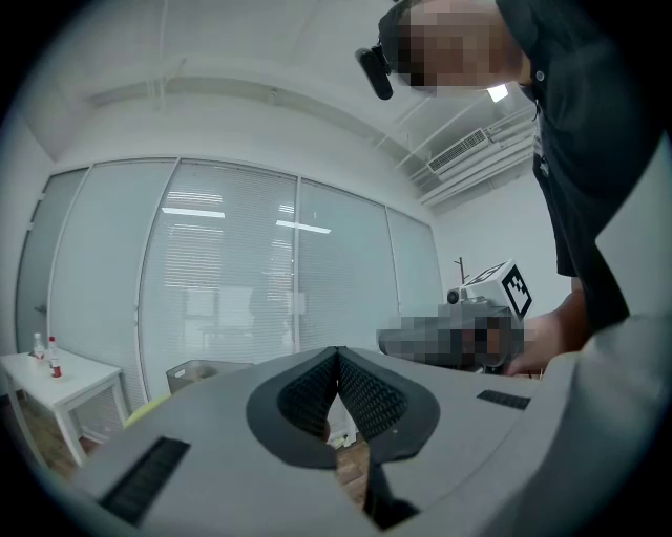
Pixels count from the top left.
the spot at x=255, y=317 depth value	95 cm
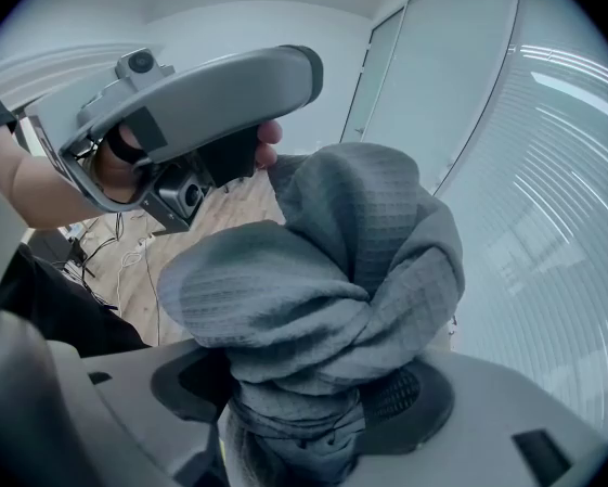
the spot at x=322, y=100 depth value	180 cm
